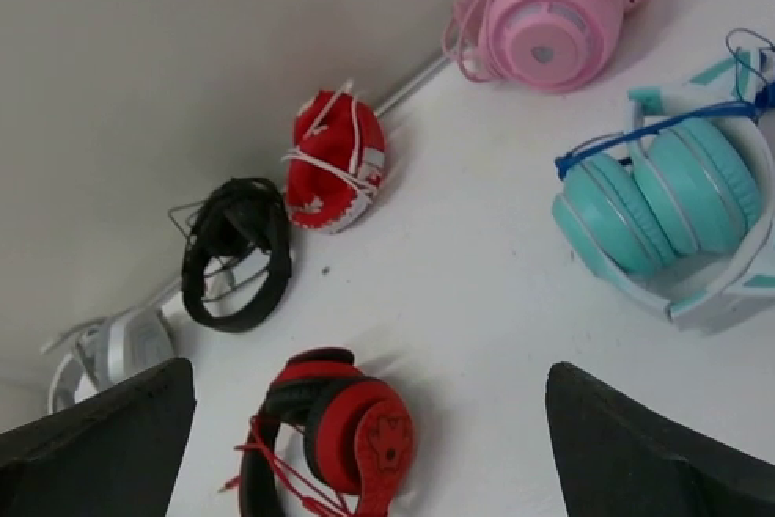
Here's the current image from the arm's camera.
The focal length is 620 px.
The straight-line distance between the headphones near (354,420) and the light blue earcup near (602,212) is 221 millimetres.
The estimate for the length of the light blue earcup near (602,212) is 82 millimetres.
Measured across, the light blue earcup near (602,212) comes to 52 millimetres.
